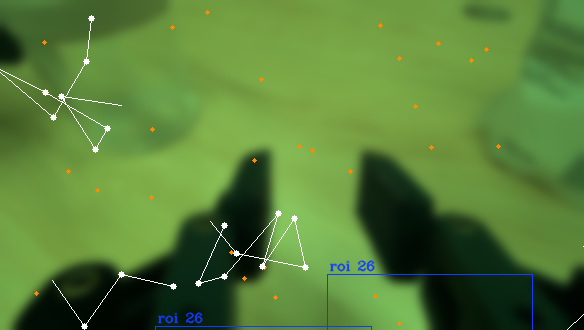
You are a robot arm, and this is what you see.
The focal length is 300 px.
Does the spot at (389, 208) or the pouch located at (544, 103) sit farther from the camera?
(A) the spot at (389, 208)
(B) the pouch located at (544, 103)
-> B
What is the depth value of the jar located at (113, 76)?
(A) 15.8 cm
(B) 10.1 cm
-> A
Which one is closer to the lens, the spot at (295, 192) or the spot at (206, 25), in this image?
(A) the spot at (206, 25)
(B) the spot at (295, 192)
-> B
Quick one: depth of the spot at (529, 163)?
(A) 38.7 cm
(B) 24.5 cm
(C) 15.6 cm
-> C
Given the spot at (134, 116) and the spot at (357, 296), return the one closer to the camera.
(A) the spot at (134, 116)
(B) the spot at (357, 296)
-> B
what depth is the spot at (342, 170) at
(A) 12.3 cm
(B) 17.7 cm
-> B
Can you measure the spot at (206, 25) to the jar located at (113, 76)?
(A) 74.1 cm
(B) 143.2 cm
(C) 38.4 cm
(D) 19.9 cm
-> D
